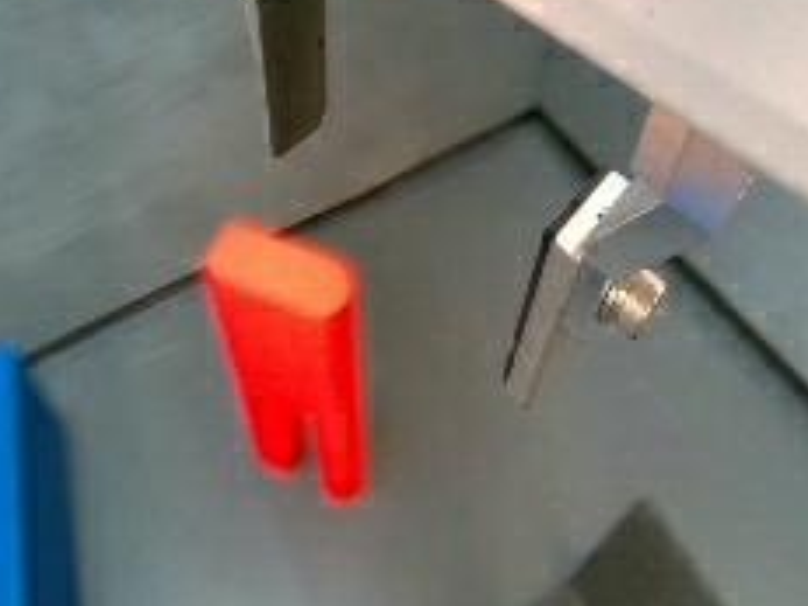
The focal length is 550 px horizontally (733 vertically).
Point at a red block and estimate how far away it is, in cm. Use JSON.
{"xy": [285, 310], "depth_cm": 18.0}
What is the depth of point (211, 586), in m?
0.237
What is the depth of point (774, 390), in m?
0.274
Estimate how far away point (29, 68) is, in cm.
27.9
